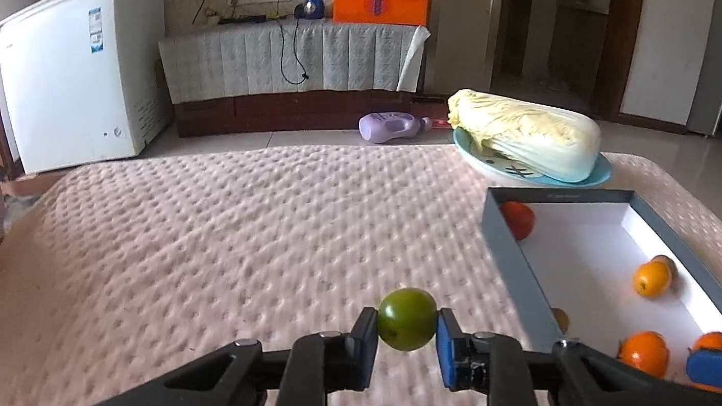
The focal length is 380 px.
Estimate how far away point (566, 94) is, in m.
2.748
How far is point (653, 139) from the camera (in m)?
2.274
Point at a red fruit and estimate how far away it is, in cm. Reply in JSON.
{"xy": [520, 218], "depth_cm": 32.3}
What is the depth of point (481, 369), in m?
0.099
